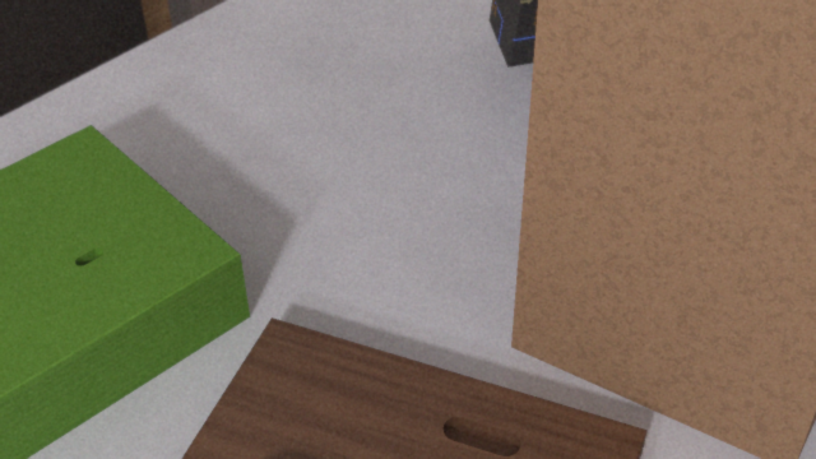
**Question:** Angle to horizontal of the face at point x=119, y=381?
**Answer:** 90°

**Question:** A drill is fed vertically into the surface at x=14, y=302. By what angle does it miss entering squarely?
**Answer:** 0°

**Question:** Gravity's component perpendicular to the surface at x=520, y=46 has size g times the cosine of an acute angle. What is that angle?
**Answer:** 76°

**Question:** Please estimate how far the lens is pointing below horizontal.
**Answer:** 44°

